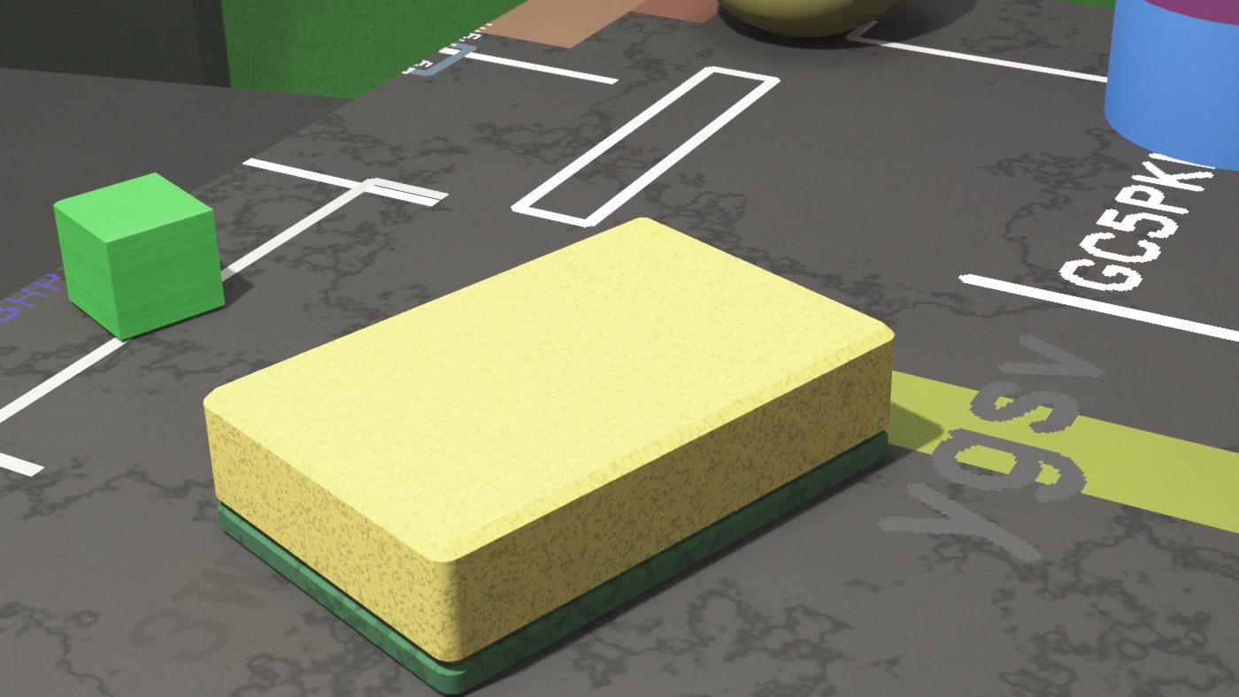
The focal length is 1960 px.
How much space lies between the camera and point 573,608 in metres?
0.347

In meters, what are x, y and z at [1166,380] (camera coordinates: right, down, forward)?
(0.119, 0.007, 0.425)

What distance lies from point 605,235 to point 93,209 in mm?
120

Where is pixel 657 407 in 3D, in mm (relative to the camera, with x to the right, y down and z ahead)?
(7, 11, 359)

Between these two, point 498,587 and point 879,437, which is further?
point 879,437

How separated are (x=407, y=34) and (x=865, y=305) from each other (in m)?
2.124

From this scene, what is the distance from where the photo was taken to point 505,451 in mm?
346

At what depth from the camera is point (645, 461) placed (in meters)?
0.346

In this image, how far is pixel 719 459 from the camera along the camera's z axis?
36.0cm

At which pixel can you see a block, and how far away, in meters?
[140,256], 0.441 meters

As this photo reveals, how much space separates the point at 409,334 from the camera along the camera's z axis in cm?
38.4

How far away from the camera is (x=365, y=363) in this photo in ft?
1.228

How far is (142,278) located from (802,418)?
0.531 ft

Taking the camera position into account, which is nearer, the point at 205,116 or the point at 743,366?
the point at 743,366

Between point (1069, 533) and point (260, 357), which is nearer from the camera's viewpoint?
point (1069, 533)

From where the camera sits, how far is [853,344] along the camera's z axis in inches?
14.91

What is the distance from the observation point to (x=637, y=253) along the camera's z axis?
0.415 meters

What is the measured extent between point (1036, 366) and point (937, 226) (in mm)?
73
